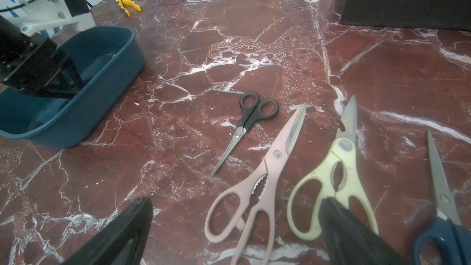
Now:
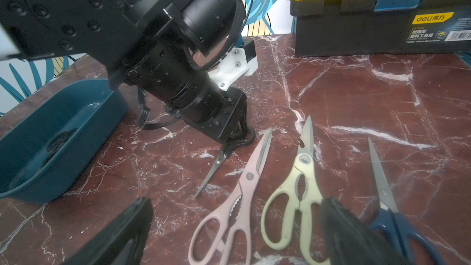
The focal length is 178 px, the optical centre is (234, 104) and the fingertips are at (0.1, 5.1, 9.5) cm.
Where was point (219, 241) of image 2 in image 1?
[239, 218]
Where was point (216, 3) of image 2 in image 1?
out of view
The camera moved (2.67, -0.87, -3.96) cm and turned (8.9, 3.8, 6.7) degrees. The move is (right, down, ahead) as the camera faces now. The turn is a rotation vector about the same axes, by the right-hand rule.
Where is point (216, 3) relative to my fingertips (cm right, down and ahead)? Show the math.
Same point in image 1: out of view, so can't triangulate
Depth ~ 15.7 cm
Right of the camera ~ -1.6 cm
Down from the camera ~ -8.3 cm
From the fingertips = (right, down, depth) - fingertips = (-1.6, -8.3, 15.7) - (0.1, 5.1, 9.5) = (-1.7, -13.4, 6.2) cm
Would the fingertips close on that exact spot? no
